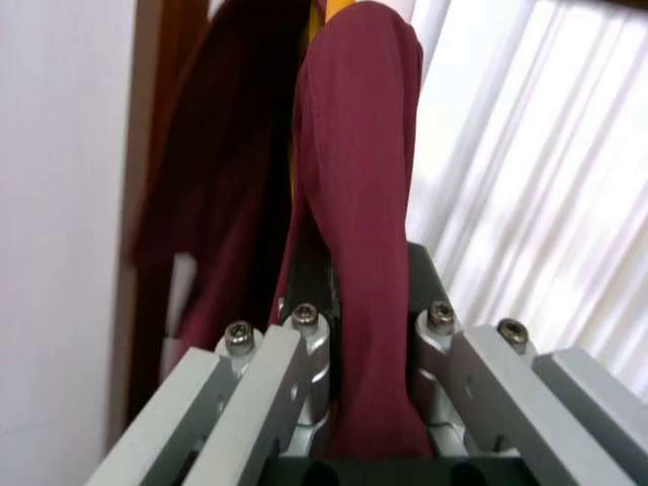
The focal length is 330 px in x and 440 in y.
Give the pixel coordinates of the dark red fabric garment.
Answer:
(353, 151)

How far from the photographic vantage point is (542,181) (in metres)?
0.391

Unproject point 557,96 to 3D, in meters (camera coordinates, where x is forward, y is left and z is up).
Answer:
(0.377, -0.273, 0.127)

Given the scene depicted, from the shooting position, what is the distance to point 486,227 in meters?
0.432

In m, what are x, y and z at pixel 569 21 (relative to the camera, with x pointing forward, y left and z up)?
(0.367, -0.280, 0.187)

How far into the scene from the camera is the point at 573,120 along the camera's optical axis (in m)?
0.370

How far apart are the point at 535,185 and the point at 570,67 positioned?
10.3 cm

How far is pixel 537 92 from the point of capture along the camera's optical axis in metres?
0.388

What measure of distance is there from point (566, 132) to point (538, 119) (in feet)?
0.102

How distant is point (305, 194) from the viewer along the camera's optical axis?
12.8 centimetres

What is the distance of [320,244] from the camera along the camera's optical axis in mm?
126

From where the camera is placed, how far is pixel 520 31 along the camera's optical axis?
1.297 feet

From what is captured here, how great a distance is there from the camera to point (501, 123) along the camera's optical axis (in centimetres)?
41.3
